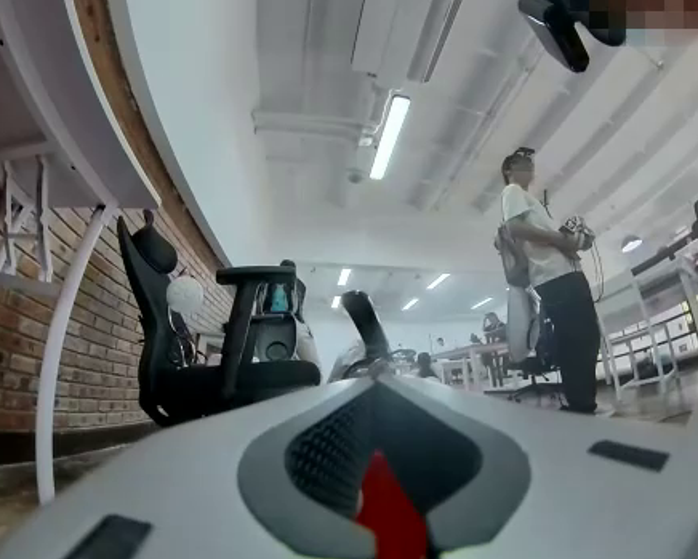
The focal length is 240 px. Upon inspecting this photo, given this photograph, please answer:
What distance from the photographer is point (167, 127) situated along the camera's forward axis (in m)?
0.904

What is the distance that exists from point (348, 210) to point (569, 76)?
3732 mm

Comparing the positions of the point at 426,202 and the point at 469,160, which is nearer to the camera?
the point at 469,160

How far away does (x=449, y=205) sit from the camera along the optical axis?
382.9 cm

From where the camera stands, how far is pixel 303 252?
389.4cm

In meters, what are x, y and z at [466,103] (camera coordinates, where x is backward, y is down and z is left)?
(-2.180, -2.040, -1.341)

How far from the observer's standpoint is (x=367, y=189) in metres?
3.479

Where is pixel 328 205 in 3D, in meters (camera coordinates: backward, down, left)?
(-3.724, -1.165, 0.329)

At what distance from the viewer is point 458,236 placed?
14.261ft

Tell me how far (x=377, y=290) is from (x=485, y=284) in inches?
99.50

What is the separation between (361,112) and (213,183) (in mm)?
1810

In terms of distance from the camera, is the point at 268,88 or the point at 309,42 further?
the point at 268,88

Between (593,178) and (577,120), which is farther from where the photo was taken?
(593,178)

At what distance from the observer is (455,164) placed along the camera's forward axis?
9.859 feet

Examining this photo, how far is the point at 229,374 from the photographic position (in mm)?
583

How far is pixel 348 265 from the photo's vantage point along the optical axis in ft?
13.274

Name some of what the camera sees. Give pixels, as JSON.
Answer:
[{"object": "person", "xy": [545, 279]}]

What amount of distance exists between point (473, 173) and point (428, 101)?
1.449 metres
